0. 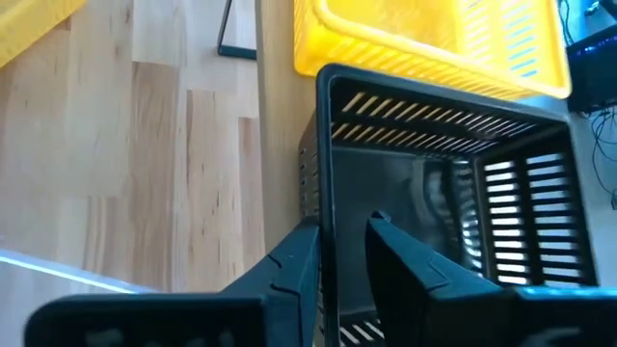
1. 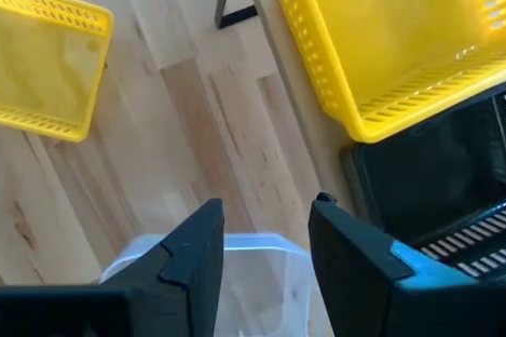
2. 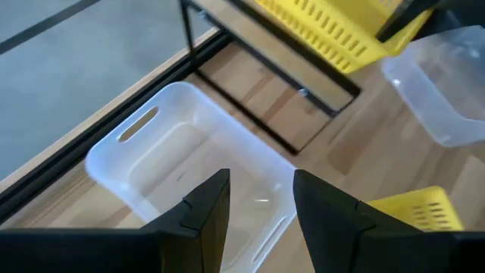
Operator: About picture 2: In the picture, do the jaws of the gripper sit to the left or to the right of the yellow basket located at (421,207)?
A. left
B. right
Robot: A
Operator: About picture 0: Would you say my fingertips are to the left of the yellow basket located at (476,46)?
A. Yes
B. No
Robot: A
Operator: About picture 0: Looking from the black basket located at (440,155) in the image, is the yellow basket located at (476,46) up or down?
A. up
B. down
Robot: A
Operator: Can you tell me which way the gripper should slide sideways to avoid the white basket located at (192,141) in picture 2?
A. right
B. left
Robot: A
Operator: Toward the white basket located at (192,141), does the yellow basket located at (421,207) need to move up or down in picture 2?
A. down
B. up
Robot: B
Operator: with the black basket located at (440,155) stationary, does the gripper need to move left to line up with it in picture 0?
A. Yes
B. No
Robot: B
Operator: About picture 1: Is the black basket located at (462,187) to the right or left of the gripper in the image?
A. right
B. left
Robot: A
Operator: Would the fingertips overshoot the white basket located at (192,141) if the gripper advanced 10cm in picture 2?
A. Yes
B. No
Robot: B
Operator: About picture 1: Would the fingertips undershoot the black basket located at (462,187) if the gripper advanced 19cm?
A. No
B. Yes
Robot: A
